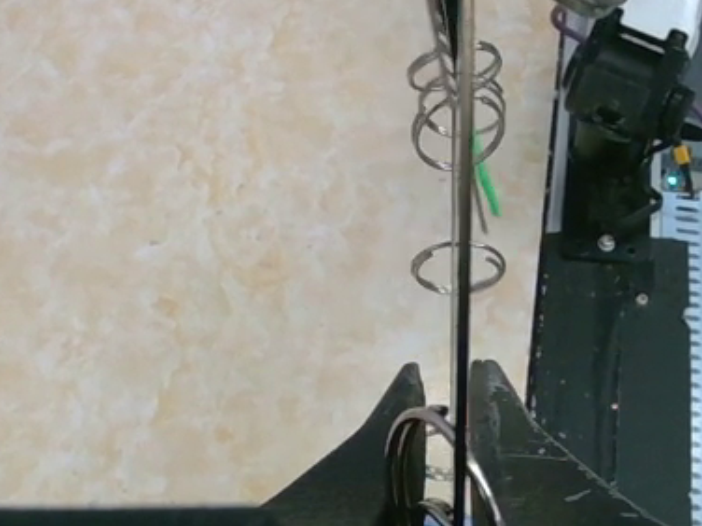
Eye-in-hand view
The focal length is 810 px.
The camera is separated from the surface at 260,148 by 69.6 centimeters.
The camera is separated from the surface at 288,265 by 64.0 centimeters.
The camera is separated from the surface at 170,235 by 66.3 centimeters.
The camera is separated from the surface at 340,15 by 76.0 centimeters.
The camera is separated from the surface at 105,463 by 58.1 centimeters.
